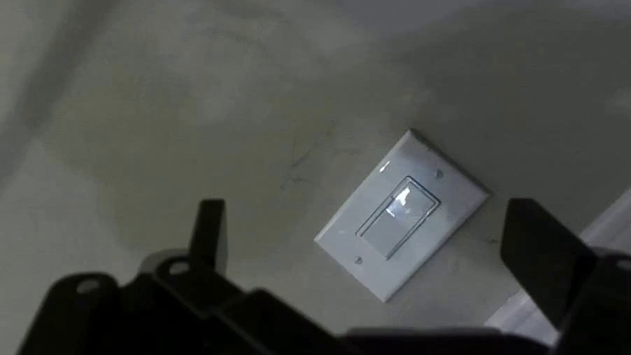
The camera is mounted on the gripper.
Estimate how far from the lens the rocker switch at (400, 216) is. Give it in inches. 16.6 inches
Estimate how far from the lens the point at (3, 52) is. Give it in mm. 479 millimeters
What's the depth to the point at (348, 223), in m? 0.432 meters
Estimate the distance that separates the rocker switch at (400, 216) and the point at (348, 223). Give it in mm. 43 millimeters
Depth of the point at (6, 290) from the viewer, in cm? 51.9 centimeters
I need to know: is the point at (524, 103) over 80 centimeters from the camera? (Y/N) N
